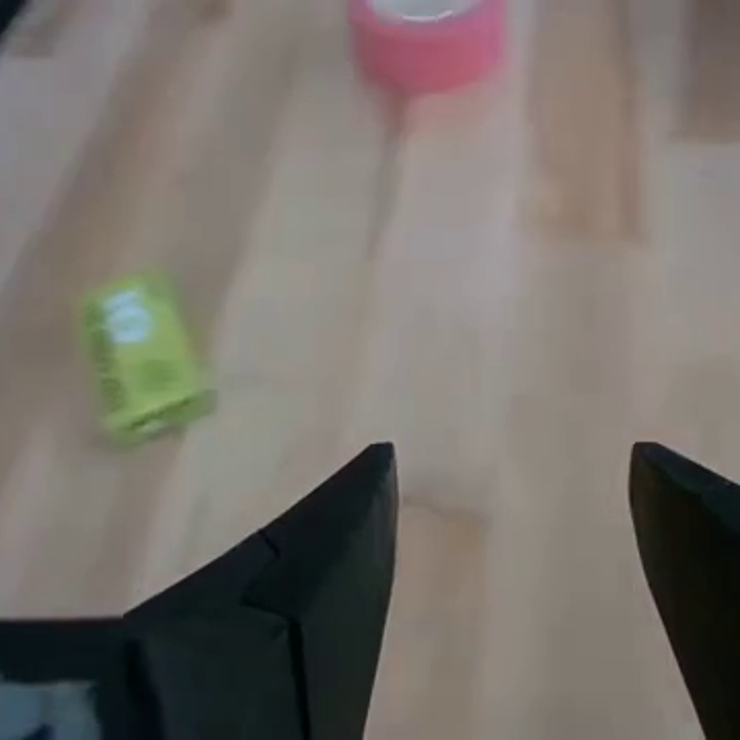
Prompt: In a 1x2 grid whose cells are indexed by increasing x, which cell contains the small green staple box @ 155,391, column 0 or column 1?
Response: Column 0

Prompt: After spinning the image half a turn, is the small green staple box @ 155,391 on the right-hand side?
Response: Yes

